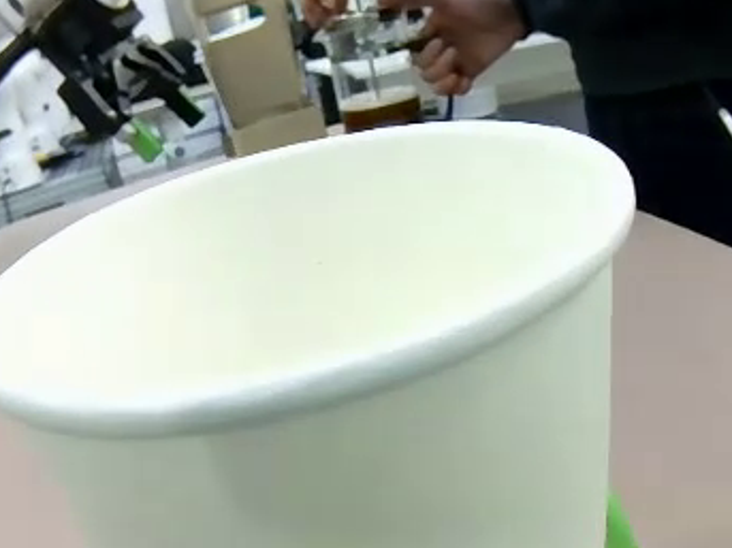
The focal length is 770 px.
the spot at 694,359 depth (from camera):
34.4 cm.
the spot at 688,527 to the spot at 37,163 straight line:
254.0 cm.
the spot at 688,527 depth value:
24.5 cm.
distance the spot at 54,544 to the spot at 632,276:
34.5 cm.
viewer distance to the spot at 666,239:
48.1 cm.
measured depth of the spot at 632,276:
44.1 cm.
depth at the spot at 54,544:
31.4 cm.
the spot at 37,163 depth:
242.9 cm.
